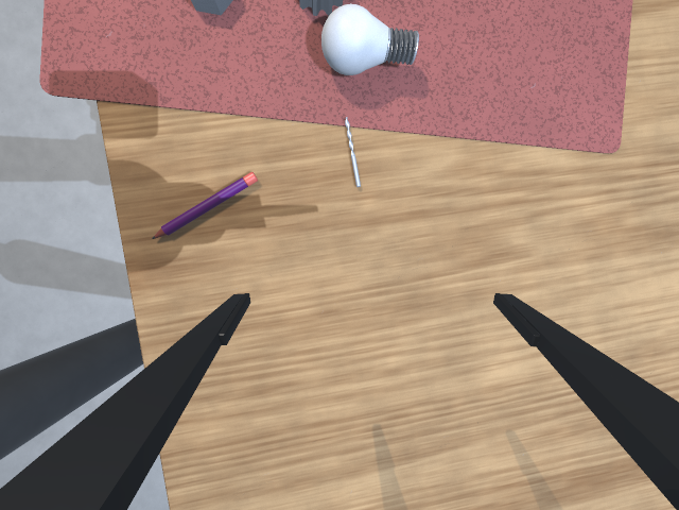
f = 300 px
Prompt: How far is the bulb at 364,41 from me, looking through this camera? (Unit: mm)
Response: About 243 mm.

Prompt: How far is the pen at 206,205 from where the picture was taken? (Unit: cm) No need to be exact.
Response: About 27 cm.

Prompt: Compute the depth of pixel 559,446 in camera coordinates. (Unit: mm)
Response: About 314 mm.

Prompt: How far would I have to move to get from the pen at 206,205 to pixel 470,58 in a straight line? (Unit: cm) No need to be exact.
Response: About 29 cm.

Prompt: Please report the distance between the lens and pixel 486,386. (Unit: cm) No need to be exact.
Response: About 31 cm.

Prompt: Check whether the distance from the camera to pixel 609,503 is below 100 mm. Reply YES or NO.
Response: NO.

